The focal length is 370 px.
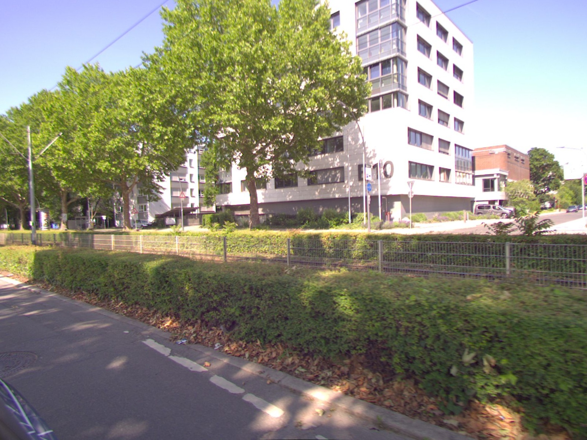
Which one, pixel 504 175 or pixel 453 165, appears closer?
pixel 453 165

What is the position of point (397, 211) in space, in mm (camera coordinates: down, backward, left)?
(-847, -35673, -10250)

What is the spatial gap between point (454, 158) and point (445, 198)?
511 centimetres

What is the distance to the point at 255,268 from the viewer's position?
9403mm

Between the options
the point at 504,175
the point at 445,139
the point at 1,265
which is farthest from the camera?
the point at 504,175

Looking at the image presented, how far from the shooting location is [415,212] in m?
37.9

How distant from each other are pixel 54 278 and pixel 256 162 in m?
20.7

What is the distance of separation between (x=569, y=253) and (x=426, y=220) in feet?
95.5

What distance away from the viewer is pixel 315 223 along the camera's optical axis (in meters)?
32.5

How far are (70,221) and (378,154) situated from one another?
212 feet

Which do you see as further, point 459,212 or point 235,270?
point 459,212

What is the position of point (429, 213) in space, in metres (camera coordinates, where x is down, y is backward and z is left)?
(-0.66, -40.41, -15.21)

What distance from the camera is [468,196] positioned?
4897cm

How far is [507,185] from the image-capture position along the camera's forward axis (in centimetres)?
5778

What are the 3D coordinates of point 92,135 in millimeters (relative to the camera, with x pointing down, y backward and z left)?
(-8707, -39273, 21161)

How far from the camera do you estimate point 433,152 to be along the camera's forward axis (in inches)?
1592

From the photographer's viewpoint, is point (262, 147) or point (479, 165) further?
point (479, 165)

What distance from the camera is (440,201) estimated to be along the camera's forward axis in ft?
140

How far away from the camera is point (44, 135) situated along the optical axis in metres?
45.5

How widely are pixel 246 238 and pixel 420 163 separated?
1144 inches

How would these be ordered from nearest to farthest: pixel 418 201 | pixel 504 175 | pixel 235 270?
pixel 235 270, pixel 418 201, pixel 504 175

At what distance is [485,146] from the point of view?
6600cm

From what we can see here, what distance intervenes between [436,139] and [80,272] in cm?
4085
